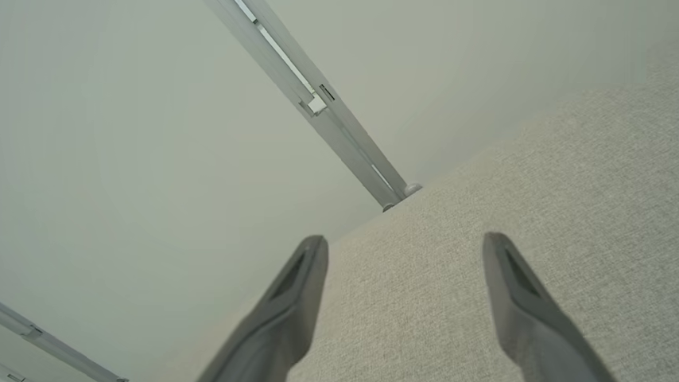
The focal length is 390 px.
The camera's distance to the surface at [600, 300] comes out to 20.0 centimeters.
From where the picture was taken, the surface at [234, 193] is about 84.8 centimeters away.
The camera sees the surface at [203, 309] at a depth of 101.7 centimeters.
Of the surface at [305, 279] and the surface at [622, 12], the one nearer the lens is the surface at [305, 279].
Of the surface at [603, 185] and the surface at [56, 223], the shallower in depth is the surface at [603, 185].
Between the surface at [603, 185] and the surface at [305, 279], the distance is 26.4 centimeters.
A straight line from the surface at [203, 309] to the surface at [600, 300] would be 97.9 centimeters long.
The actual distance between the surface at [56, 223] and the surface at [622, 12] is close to 118.4 centimeters.
